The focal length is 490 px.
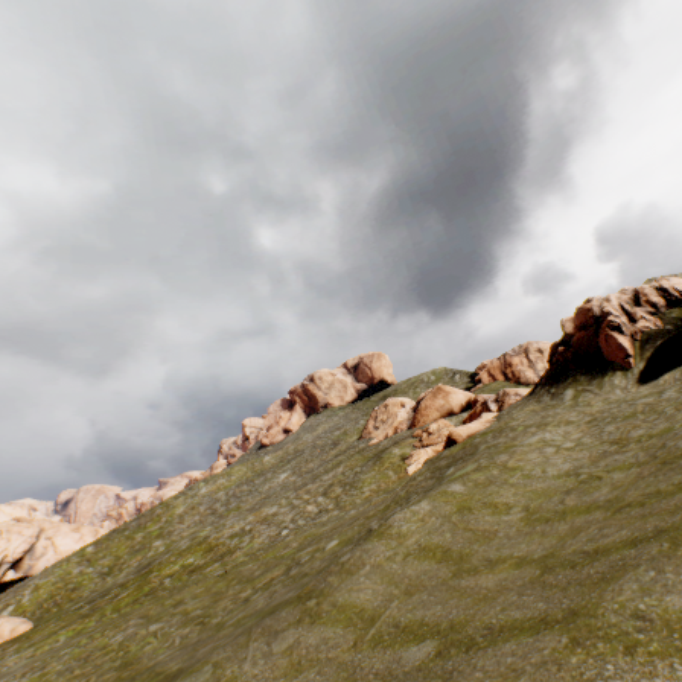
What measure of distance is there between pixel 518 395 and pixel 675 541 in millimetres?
46614

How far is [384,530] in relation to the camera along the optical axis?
1680 centimetres

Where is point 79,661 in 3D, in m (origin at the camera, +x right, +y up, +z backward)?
(-12.29, -15.37, -25.35)

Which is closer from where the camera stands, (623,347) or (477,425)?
(623,347)

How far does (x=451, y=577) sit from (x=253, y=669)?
16.5 feet

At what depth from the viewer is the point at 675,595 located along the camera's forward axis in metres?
6.29

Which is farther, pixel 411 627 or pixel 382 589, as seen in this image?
pixel 382 589

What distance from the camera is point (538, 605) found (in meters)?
8.46

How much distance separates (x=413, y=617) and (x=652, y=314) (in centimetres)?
2728

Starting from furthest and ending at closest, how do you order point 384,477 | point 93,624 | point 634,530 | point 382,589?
point 384,477, point 93,624, point 382,589, point 634,530

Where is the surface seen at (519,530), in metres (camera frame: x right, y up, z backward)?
(5.25, -5.51, -13.81)

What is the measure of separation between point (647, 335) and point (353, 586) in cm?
2429

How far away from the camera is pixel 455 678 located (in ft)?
22.8

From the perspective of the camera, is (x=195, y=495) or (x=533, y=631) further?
(x=195, y=495)

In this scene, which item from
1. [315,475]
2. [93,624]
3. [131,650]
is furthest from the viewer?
[315,475]

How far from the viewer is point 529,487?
55.7ft

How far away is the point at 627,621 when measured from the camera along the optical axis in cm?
611

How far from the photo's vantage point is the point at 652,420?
62.3ft

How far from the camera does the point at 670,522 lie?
29.5 feet

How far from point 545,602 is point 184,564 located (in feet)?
148

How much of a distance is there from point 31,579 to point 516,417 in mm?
72393

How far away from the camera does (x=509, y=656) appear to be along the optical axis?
668cm

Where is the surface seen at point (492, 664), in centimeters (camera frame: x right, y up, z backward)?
(215, -451, -674)
